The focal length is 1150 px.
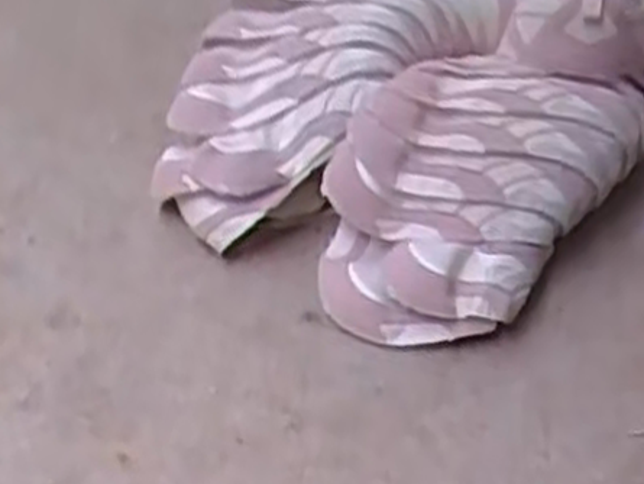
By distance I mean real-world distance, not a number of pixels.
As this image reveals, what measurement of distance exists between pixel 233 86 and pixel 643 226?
0.384 metres

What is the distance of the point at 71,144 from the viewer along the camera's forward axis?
1.123m

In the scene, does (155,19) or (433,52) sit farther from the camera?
(155,19)

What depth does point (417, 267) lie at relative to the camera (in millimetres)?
922

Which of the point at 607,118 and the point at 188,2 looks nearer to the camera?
the point at 607,118

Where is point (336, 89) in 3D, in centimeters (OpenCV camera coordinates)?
(1.3, -13.2, 100.7)

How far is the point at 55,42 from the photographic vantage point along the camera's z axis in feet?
4.134

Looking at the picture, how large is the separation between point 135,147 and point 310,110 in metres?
0.224

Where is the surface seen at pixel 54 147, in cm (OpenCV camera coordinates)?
(-25.0, -8.8, 111.6)

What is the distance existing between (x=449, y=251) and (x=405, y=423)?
0.144 metres

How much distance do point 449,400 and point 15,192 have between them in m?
0.449

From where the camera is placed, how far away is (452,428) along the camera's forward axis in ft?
2.927

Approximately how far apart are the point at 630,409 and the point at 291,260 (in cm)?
31.6

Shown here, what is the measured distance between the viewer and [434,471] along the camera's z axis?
86.1cm

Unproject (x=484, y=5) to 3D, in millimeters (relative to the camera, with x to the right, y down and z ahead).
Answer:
(151, -220, 1077)

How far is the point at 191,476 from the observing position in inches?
34.14

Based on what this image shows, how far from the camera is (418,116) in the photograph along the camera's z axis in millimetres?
973

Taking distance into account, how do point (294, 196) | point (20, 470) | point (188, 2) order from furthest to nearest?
1. point (188, 2)
2. point (294, 196)
3. point (20, 470)

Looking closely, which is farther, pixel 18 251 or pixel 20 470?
pixel 18 251

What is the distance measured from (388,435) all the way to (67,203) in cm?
37.6

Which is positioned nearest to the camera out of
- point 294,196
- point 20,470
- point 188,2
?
point 20,470

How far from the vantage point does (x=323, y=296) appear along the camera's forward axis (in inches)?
38.32

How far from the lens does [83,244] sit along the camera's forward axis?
1024 mm
